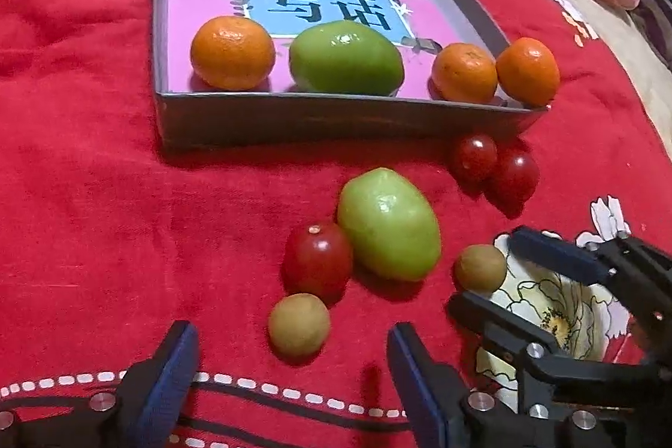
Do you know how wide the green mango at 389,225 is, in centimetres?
3.8 cm
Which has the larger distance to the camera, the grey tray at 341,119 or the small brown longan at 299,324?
The grey tray
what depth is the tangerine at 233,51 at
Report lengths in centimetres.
14.4 cm
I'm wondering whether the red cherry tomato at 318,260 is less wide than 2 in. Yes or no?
Yes
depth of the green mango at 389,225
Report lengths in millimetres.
141 mm
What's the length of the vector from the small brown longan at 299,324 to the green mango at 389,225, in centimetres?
5.1 cm
